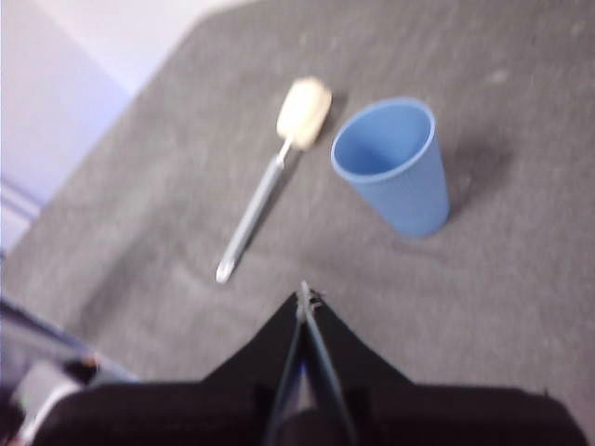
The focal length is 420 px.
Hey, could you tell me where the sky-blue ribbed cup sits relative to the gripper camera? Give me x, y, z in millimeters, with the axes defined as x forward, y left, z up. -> (383, -73, 63)
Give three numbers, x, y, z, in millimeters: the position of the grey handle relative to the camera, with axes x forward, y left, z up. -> (490, 76, -18)
